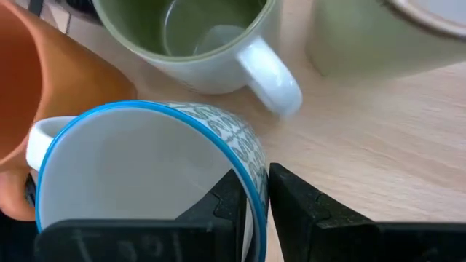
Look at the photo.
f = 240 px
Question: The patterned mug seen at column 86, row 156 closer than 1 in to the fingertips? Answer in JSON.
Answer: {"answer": false}

